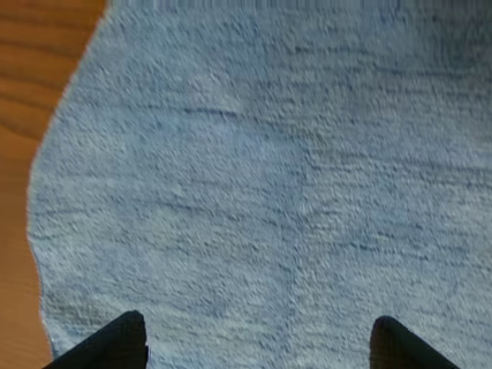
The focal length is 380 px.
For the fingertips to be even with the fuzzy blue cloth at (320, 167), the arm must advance 10 cm.
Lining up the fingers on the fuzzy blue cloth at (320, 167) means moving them 3 cm right and 1 cm up.
